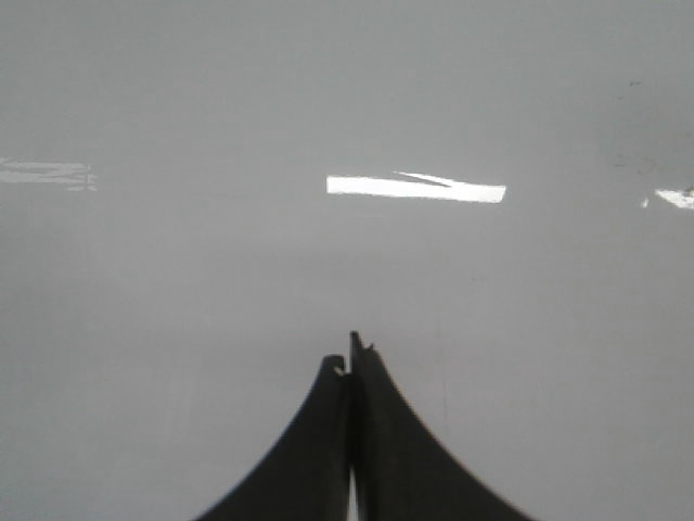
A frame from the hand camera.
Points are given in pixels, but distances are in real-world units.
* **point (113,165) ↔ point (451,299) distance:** 0.278 m.
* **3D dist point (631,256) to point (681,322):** 0.059 m.
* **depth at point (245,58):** 0.410 m.
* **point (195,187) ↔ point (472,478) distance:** 0.375 m.
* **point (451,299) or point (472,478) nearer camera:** Point (472,478).
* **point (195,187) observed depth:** 0.412 m.
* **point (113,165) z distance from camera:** 0.415 m.
